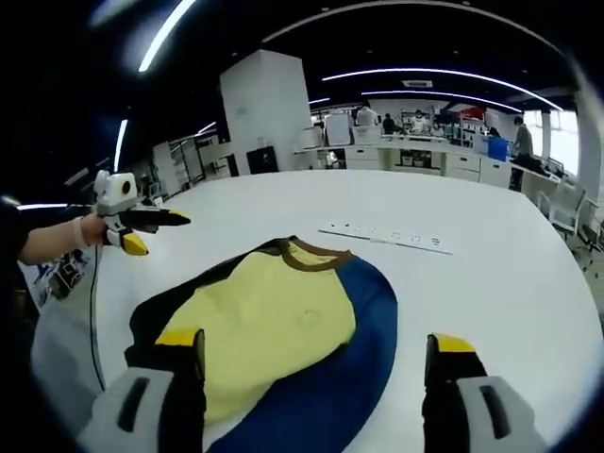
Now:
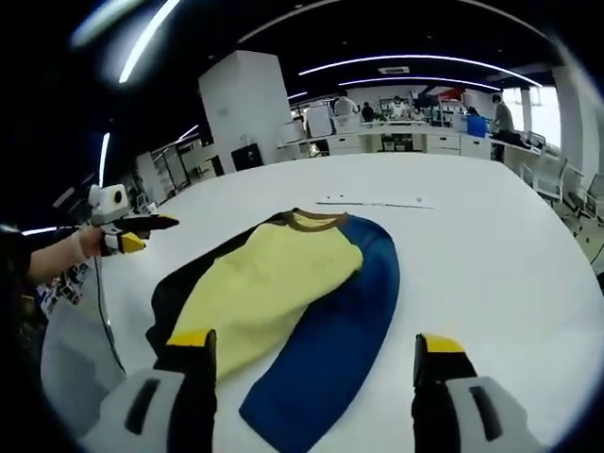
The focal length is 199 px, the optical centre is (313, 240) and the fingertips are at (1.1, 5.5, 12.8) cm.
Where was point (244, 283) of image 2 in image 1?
[222, 326]
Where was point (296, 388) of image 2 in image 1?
out of view
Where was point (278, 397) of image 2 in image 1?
out of view
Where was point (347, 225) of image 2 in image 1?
[348, 269]
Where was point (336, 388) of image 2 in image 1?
out of view
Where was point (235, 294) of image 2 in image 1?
[210, 338]
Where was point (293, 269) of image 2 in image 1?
[276, 320]
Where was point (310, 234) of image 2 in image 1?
[303, 274]
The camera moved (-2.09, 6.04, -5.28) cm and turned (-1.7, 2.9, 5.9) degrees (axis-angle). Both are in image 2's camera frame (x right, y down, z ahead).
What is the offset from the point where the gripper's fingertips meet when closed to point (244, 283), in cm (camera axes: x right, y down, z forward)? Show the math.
Same point in image 1: (222, 326)
Lens distortion: too large to triangulate
Depth ≈ 29.3 cm
Right of the camera ≈ -10.6 cm
Down from the camera ≈ 6.7 cm
From the fingertips = (right, down, depth) - fingertips = (-10.6, 6.7, 29.3) - (1.1, 5.5, 12.8) = (-11.7, 1.2, 16.5) cm
If I closed now, would that point be between the fingertips? no
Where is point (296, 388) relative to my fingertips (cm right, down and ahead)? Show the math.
Same point in image 1: out of view, so can't triangulate
Depth ≈ 14.6 cm
Right of the camera ≈ -1.5 cm
Down from the camera ≈ 13.6 cm
From the fingertips = (right, down, depth) - fingertips = (-1.5, 13.6, 14.6) - (1.1, 5.5, 12.8) = (-2.6, 8.1, 1.8) cm
If I closed now, would that point be between the fingertips? no
